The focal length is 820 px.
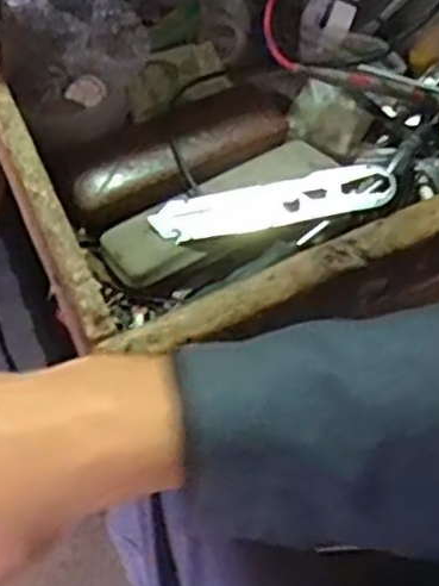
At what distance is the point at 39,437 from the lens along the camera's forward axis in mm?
278

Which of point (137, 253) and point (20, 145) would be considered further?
point (137, 253)

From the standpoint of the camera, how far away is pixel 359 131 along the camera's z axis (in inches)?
21.40

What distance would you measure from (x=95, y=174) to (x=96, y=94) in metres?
0.05

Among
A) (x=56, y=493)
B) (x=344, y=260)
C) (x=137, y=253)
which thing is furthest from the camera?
(x=137, y=253)

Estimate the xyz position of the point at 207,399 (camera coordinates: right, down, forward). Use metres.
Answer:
(-0.004, 0.036, 0.286)

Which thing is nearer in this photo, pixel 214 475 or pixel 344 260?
pixel 214 475

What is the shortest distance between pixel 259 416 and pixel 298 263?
0.12m

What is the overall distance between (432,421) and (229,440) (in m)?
0.07

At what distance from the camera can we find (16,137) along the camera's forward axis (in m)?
0.43

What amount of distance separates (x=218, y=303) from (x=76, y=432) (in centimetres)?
12.7

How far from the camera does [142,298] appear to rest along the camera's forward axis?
47.5cm

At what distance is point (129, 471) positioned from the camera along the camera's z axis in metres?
0.27

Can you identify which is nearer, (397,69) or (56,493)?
(56,493)

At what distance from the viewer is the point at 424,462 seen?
0.982 ft

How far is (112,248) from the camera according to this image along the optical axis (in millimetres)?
490

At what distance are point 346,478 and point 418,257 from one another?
6.64 inches

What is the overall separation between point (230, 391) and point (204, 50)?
1.138 feet

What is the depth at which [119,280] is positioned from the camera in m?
0.48

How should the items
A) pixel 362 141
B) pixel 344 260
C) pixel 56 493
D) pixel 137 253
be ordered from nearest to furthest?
pixel 56 493 < pixel 344 260 < pixel 137 253 < pixel 362 141

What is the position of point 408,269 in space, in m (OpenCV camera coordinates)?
(0.097, -0.013, 0.438)

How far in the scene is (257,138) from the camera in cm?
52.1

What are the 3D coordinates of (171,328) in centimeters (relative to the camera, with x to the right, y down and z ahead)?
(-2.2, 1.6, 38.2)
